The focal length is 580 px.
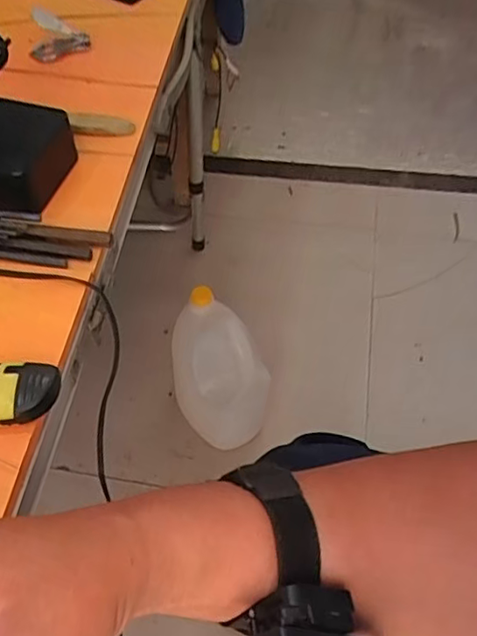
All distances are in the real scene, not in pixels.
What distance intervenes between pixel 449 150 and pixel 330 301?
1.332ft

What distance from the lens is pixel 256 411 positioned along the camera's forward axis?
0.827m

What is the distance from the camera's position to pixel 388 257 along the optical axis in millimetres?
1111

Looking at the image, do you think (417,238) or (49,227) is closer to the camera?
(49,227)

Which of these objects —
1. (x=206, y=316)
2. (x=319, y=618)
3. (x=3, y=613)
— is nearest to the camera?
(x=3, y=613)

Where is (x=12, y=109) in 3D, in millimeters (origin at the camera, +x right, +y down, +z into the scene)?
(-167, -151, 442)

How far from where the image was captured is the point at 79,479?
85.2 cm

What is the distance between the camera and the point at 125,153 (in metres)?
0.478

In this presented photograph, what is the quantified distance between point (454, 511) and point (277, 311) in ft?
2.622

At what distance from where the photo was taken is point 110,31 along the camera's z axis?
55.8 centimetres

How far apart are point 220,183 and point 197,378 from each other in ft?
1.907

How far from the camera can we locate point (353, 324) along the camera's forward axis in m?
1.038

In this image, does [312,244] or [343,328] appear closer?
[343,328]

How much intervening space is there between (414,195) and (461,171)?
0.105 metres

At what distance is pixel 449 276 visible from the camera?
1098 millimetres

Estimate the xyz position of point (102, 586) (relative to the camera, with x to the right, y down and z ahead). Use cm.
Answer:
(-4.7, 9.4, 18.8)

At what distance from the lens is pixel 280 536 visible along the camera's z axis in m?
0.240

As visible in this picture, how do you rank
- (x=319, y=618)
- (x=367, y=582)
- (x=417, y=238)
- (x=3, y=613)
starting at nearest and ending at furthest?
(x=3, y=613) → (x=319, y=618) → (x=367, y=582) → (x=417, y=238)

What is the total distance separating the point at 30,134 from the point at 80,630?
36.1cm

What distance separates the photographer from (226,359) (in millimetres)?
767

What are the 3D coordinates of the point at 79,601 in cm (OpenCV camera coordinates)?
(-5.3, 9.5, 17.9)

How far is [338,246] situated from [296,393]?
31.3 cm

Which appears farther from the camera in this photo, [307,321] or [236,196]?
[236,196]
